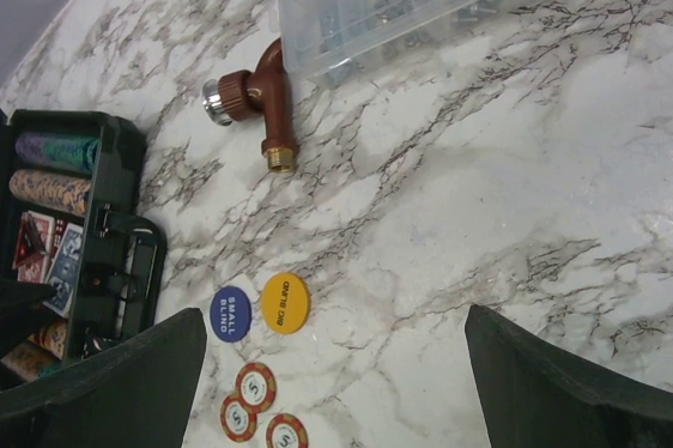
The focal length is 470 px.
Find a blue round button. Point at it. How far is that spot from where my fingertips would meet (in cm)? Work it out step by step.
Where the fingertips would meet: pixel (334, 318), depth ~ 14.9 cm
Blue round button: pixel (229, 308), depth ~ 39.7 cm
Ahead = object depth - fingertip depth = 39.7 - 14.9 = 24.8 cm
Right of the fingertips ~ -9.9 cm
Down from the fingertips ~ 2.4 cm
Straight-line distance = sqrt(ahead**2 + right**2 + down**2) = sqrt(24.8**2 + (-9.9)**2 + 2.4**2) = 26.8 cm
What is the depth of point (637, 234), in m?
0.243
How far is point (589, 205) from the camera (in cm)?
25.6
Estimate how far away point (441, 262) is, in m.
0.300
